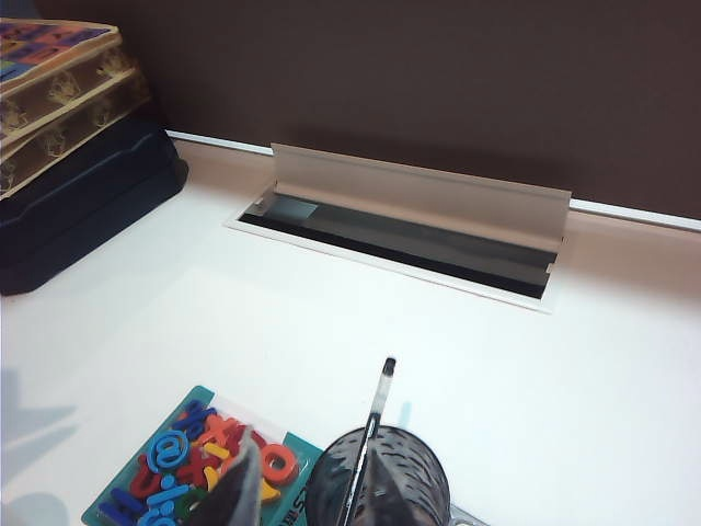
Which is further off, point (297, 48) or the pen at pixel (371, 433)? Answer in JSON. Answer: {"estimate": "point (297, 48)"}
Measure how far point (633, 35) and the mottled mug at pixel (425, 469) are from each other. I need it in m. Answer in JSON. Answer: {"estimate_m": 0.369}
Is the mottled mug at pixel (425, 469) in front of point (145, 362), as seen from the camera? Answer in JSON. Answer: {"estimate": true}
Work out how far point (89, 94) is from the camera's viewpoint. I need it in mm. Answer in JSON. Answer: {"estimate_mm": 616}
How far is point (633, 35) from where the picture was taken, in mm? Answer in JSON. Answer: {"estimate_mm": 399}
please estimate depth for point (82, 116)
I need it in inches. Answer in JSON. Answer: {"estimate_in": 24.7}
